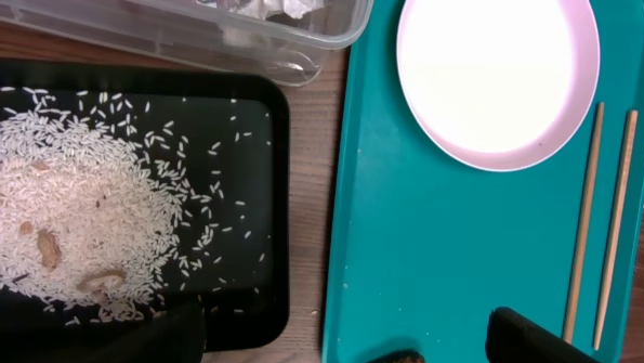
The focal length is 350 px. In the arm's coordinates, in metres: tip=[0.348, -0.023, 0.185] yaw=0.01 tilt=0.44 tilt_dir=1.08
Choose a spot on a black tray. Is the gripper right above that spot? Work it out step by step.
Black tray: at (41, 342)
Where the gripper would land: (293, 221)
Gap right in the image ≈ -0.174 m
Gap up in the image ≈ -0.079 m
Image right, in the arm's axes = (cos(yaw), sin(yaw)) = (cos(0.01), sin(0.01)) = (1.000, 0.010)
Image up, in the arm's axes = (-sin(yaw), cos(yaw)) = (-0.010, 1.000)
Move = gap right × image right + gap up × image up = -0.174 × (1.000, 0.010) + (-0.079) × (-0.010, 1.000) = (-0.173, -0.081) m
Goal = tip + move = (0.348, -0.023) + (-0.173, -0.081) = (0.175, -0.104) m
Distance to move = √((-0.173)² + (-0.081)²) = 0.191 m
Lined up (within 0.02 m)? 0.191 ≥ 0.02, so no
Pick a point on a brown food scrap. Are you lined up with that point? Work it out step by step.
Brown food scrap: at (47, 243)
Where the gripper would land: (293, 221)
Gap right in the image ≈ -0.167 m
Gap up in the image ≈ -0.010 m
Image right, in the arm's axes = (cos(yaw), sin(yaw)) = (cos(0.01), sin(0.01)) = (1.000, 0.010)
Image up, in the arm's axes = (-sin(yaw), cos(yaw)) = (-0.010, 1.000)
Move = gap right × image right + gap up × image up = -0.167 × (1.000, 0.010) + (-0.010) × (-0.010, 1.000) = (-0.167, -0.012) m
Goal = tip + move = (0.348, -0.023) + (-0.167, -0.012) = (0.181, -0.035) m
Distance to move = √((-0.167)² + (-0.012)²) = 0.167 m
Lined up (within 0.02 m)? 0.167 ≥ 0.02, so no
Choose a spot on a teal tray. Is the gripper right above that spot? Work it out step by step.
Teal tray: at (456, 233)
Where the gripper would land: (293, 221)
Gap right in the image ≈ 0.143 m
Gap up in the image ≈ -0.013 m
Image right, in the arm's axes = (cos(yaw), sin(yaw)) = (cos(0.01), sin(0.01)) = (1.000, 0.010)
Image up, in the arm's axes = (-sin(yaw), cos(yaw)) = (-0.010, 1.000)
Move = gap right × image right + gap up × image up = 0.143 × (1.000, 0.010) + (-0.013) × (-0.010, 1.000) = (0.143, -0.012) m
Goal = tip + move = (0.348, -0.023) + (0.143, -0.012) = (0.491, -0.035) m
Distance to move = √(0.143² + (-0.012)²) = 0.144 m
Lined up (within 0.02 m)? 0.144 ≥ 0.02, so no
